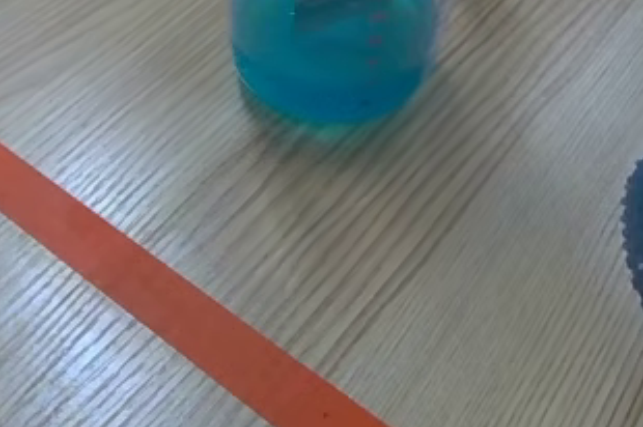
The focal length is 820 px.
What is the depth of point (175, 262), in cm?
25.9
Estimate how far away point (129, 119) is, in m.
0.300
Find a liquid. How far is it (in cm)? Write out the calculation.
Pixel: (345, 69)
Edges: (233, 43), (434, 43)
Apparent size = 434 - 233 = 201 px
Real size ~ 6.8 cm
Depth = focal length * real size / apparent size = 820 * 6.8 / 201 = 27.7 cm
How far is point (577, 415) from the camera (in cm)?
22.2
